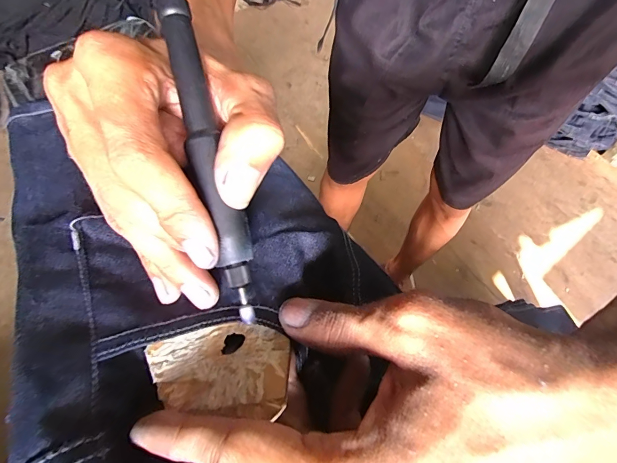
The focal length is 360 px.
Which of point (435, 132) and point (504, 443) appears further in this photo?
point (435, 132)

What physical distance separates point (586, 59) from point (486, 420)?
44.3cm

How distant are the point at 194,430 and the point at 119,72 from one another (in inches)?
5.31

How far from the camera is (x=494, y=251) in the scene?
3.918 feet

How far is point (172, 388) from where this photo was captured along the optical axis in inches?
6.33

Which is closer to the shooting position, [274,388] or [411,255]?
[274,388]

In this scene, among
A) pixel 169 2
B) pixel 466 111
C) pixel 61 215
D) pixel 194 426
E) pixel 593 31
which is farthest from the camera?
pixel 466 111

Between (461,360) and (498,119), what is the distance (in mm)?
458

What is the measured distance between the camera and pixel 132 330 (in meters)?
0.17

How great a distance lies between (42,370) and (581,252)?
1506 mm

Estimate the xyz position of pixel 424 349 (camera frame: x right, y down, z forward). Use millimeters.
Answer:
(38, 39, 116)

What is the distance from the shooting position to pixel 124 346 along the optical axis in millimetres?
169

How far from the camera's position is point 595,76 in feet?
1.27

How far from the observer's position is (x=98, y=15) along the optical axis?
64.11 inches

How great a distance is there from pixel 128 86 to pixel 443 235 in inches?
29.99

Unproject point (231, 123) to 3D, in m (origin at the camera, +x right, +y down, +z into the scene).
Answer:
(-0.031, -0.044, 0.152)

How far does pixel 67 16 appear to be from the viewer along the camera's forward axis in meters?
1.61

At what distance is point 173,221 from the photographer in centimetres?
14.9

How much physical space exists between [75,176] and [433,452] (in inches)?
9.20

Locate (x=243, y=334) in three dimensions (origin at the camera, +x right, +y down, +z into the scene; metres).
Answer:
(-0.030, 0.048, 0.174)

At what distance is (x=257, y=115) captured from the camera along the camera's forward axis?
0.491 ft

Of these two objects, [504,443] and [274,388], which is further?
[274,388]

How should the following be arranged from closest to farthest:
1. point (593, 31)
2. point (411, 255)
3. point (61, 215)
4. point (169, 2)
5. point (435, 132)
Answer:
point (169, 2) < point (61, 215) < point (593, 31) < point (411, 255) < point (435, 132)
